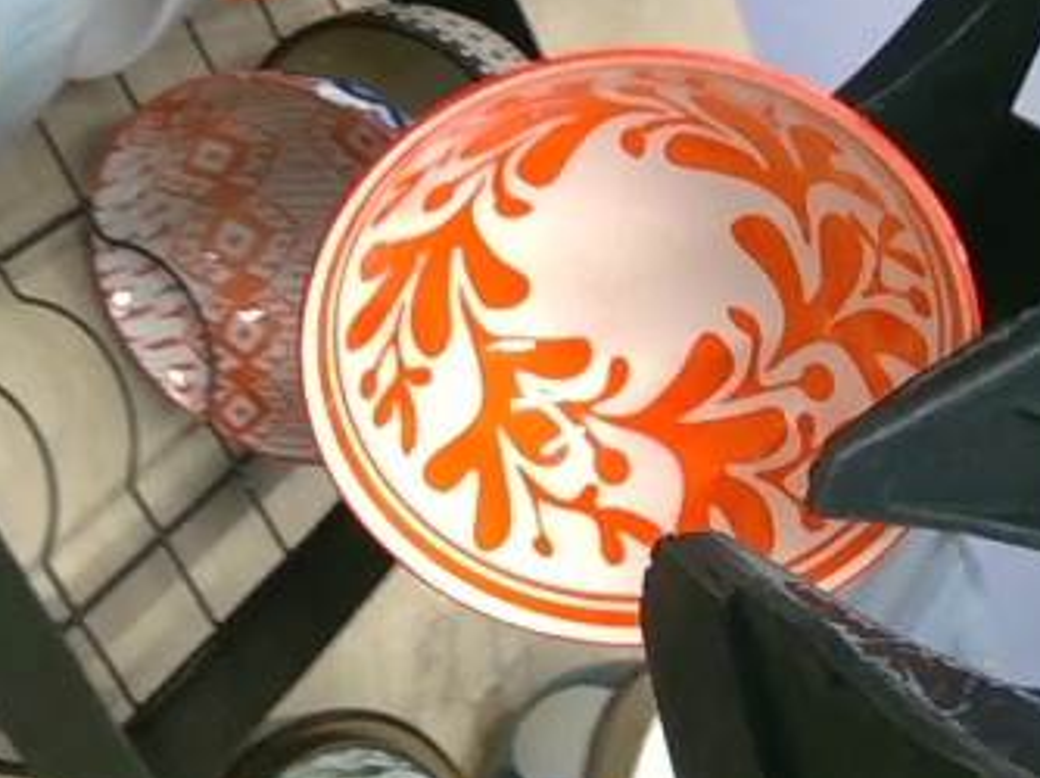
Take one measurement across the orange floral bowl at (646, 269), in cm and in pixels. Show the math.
Physical size ~ 10.4 cm
Opposite edges: (524, 628), (731, 61)
Apparent size = sqrt((731 - 524)**2 + (628 - 61)**2) = 604 px
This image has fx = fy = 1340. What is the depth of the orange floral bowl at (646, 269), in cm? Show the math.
Distance = focal length * physical size / apparent size = 1340 * 10.4 / 604 = 23.1 cm
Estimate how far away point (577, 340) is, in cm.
24.8
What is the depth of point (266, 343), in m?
0.414
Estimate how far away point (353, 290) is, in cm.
24.0
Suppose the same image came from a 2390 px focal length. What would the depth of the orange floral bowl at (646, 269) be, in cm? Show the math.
Distance = focal length * physical size / apparent size = 2390 * 10.4 / 604 = 41.2 cm
